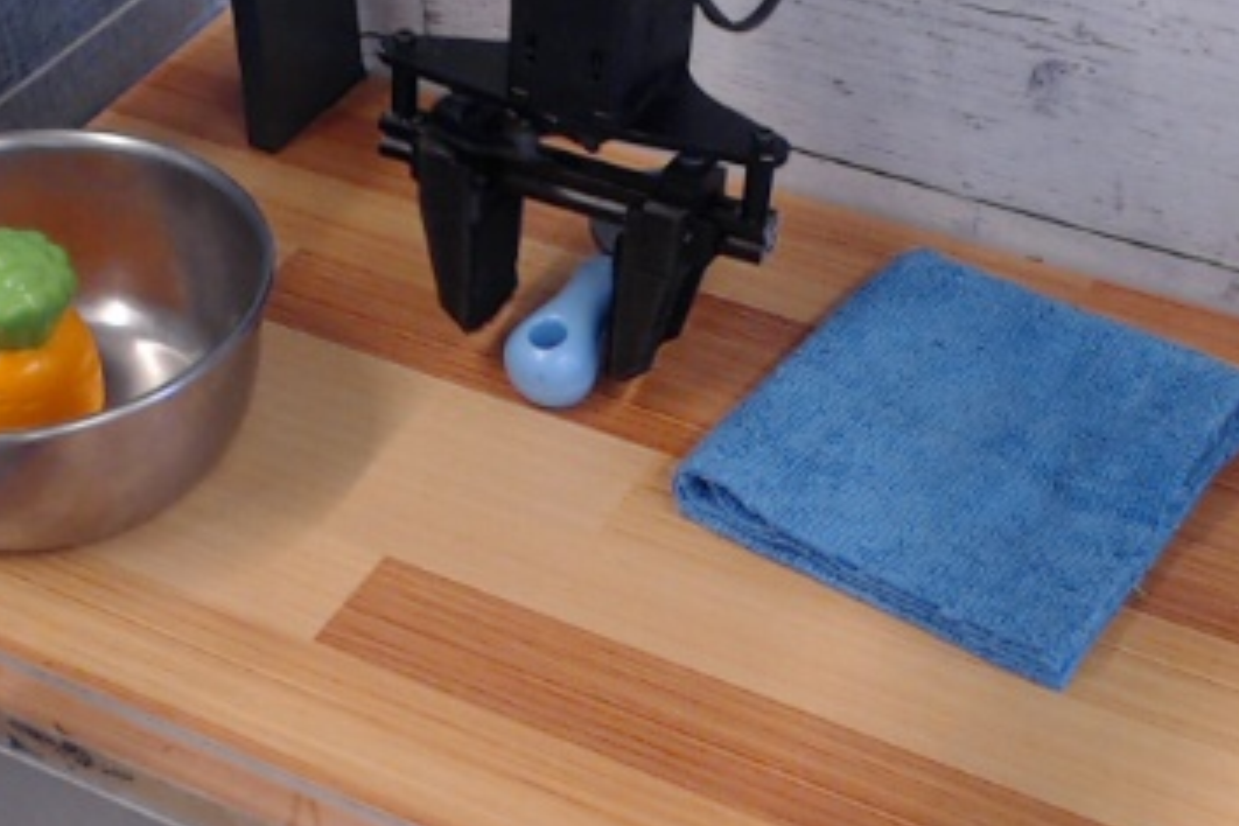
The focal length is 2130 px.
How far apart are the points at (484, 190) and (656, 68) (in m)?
0.05
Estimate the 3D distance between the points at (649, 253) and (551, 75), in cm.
4.7
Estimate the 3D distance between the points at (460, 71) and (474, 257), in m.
0.05
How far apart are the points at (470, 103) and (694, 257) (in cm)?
6.6
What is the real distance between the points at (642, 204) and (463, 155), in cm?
4.6
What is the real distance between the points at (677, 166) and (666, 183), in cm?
0.5
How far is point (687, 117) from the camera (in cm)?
49.0
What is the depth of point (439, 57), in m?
0.50
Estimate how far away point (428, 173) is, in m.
0.51
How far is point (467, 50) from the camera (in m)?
0.51
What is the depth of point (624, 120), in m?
0.49
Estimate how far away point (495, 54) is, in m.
0.51
